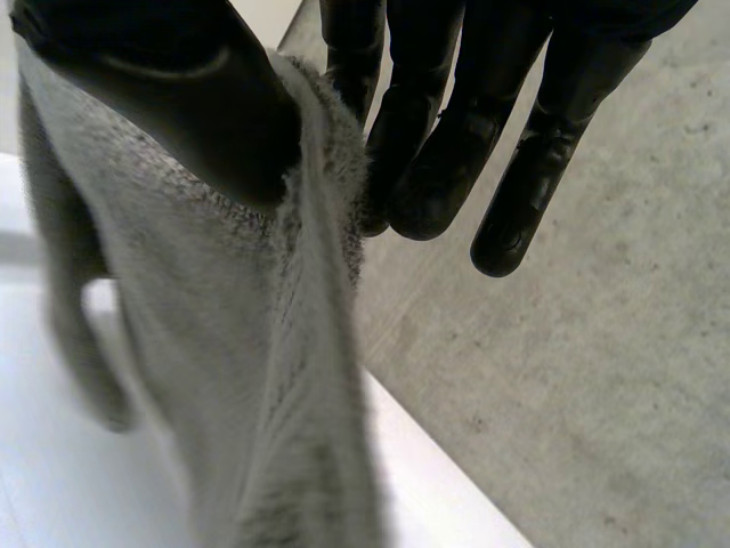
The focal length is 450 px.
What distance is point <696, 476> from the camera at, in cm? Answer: 53.9 centimeters
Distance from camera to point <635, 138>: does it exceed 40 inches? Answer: no
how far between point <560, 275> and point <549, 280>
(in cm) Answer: 1.7 centimeters
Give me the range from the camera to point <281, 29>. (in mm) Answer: 929 millimeters
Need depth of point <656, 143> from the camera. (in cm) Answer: 58.0 centimeters
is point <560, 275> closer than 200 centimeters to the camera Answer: yes
